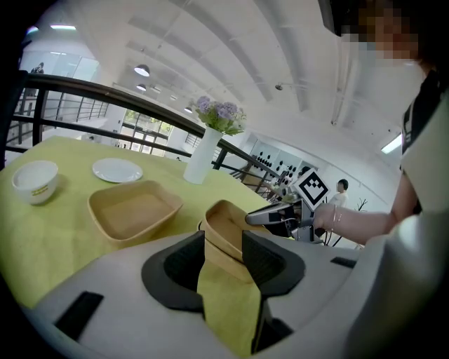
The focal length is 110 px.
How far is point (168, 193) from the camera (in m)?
0.238
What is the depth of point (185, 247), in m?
0.070
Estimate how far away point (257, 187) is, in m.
2.204
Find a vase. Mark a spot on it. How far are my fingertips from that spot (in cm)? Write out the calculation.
Where the fingertips would meet: at (232, 227), depth ~ 11.0 cm
Vase: at (198, 166), depth ~ 42.3 cm
Ahead = object depth - fingertip depth = 42.3 - 11.0 = 31.3 cm
Right of the fingertips ~ -11.6 cm
Down from the fingertips ~ -10.3 cm
Total distance = sqrt(ahead**2 + right**2 + down**2) = sqrt(31.3**2 + (-11.6)**2 + (-10.3)**2) = 34.9 cm
